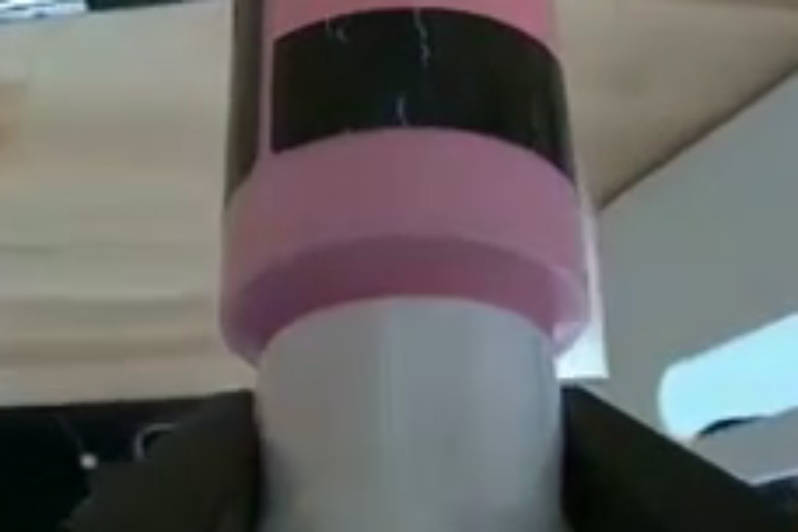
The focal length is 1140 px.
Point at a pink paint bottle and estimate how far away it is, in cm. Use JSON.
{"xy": [407, 264], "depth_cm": 9.4}
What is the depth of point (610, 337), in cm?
29.9
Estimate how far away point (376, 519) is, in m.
0.085
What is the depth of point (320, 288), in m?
0.095
